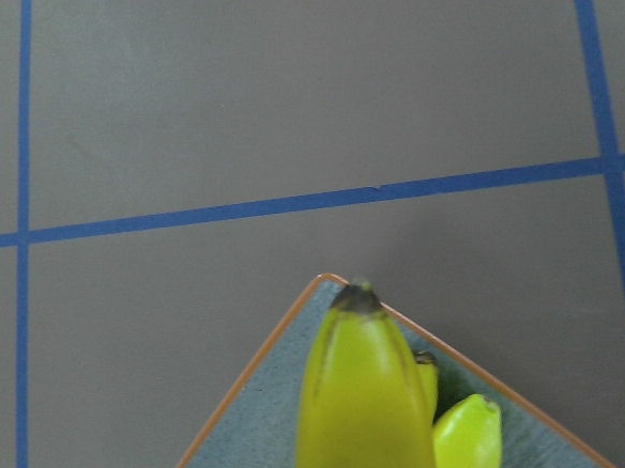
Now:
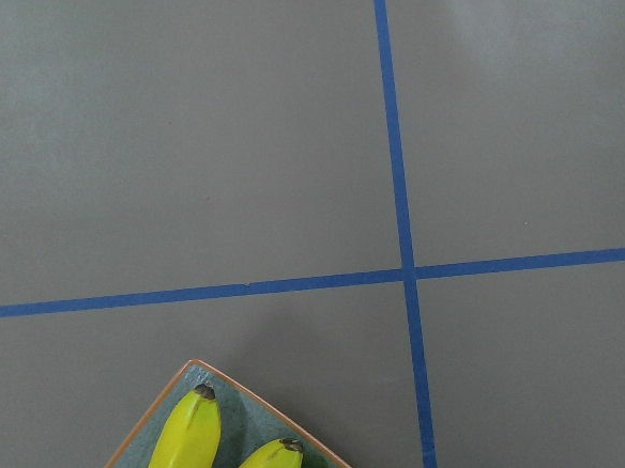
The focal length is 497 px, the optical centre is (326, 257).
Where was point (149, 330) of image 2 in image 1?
[252, 250]
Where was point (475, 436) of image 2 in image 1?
out of view
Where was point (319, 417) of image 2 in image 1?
[485, 361]
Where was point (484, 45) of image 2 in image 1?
out of view
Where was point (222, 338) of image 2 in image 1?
[347, 258]
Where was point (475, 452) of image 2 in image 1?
out of view
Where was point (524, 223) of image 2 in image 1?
out of view
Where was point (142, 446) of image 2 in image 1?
[258, 391]
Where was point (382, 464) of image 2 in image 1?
[580, 426]
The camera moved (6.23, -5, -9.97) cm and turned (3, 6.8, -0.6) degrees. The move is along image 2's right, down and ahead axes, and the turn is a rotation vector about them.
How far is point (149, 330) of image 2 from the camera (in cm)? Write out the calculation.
Same point in image 1: (252, 250)
Lens distortion: small
With the camera's turn undone = (252, 250) rotated by (-3, -6.8, 0.6) degrees = (190, 275)
Disparity in y = 275 − 330 = -55 px
Pixels from centre = 275 − 257 = 18 px
Depth = (focal length × move down − pixels from centre × move ahead) ÷ disparity = (497 × (-5) − 18 × (-9.97)) ÷ (-55) = (-2485 − (-179.46)) ÷ (-55) = -2305.54 ÷ (-55) = 41.9 cm
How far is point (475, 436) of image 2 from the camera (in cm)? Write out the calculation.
Same point in image 1: out of view, so can't triangulate
Depth ≈ 37.6 cm
